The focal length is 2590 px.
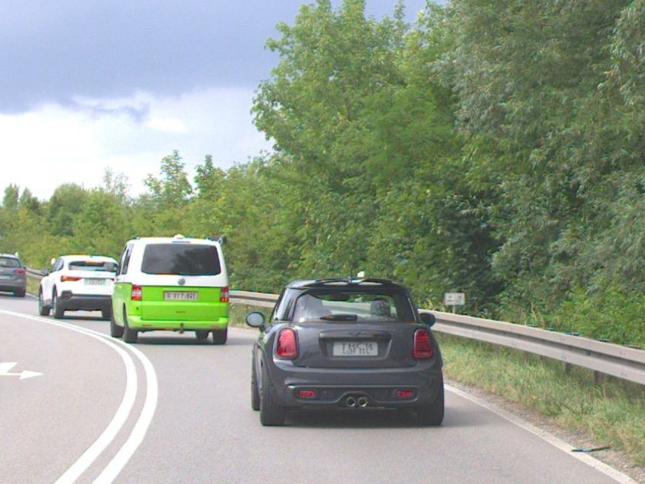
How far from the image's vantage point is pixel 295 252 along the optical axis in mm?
68441

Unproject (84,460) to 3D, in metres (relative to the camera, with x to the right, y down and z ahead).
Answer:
(-1.87, 1.70, 20.38)

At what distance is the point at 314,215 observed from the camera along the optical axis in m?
66.8

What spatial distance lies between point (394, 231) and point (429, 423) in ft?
105

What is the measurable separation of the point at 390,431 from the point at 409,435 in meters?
0.82

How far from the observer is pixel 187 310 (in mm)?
46340

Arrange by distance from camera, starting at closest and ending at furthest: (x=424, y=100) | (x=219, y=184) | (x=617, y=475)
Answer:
(x=617, y=475)
(x=424, y=100)
(x=219, y=184)

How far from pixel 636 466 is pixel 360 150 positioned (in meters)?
38.5

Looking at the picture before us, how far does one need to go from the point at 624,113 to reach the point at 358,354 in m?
4.03

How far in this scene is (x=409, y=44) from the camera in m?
61.4

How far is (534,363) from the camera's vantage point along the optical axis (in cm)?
3315

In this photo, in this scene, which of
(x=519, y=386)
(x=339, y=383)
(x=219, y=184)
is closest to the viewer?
(x=339, y=383)

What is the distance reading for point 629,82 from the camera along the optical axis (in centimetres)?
2214

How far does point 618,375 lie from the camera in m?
28.1

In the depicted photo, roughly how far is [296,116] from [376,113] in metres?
2.08

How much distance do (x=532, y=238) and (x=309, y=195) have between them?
72.4 ft

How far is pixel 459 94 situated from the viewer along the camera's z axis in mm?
54061

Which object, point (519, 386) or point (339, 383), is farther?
point (519, 386)

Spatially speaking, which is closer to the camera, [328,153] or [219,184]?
[328,153]

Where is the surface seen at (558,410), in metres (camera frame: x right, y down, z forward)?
(2.43, 1.72, 26.56)

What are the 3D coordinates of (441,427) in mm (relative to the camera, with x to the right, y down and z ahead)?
(1138, 1771, 24847)

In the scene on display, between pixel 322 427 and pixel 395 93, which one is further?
pixel 395 93

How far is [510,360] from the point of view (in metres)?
35.2
